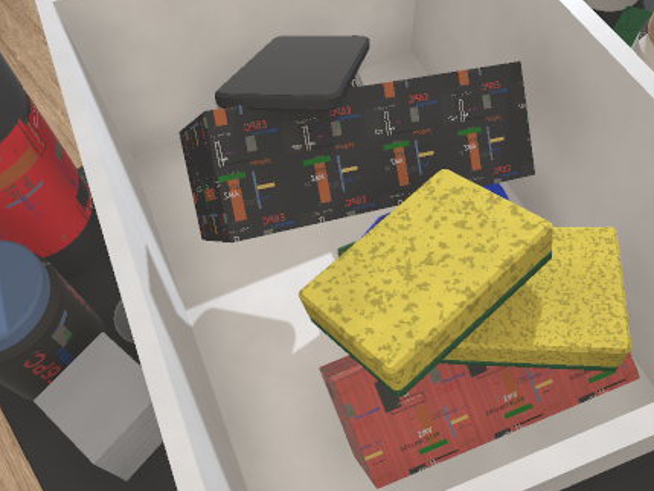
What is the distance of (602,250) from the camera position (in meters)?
0.339

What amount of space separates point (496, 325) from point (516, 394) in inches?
2.45

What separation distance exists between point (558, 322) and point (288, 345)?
201 mm

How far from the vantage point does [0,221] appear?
1.369ft

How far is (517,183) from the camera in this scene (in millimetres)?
504

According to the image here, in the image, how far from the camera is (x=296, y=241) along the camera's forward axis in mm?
503

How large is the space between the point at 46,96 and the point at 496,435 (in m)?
1.438

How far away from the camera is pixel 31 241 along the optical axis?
0.444 m

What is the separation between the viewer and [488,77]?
0.392m

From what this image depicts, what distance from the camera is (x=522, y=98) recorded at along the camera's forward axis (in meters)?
0.402

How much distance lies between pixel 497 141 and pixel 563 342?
0.137m

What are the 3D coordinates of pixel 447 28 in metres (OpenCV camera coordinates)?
(0.095, -0.173, 0.519)

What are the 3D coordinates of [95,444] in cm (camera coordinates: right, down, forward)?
(-14.4, 12.4, 36.6)

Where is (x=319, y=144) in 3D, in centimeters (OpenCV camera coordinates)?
(-0.5, -5.6, 34.8)

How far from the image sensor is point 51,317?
37.9 centimetres

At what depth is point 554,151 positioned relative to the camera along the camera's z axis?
0.441 metres
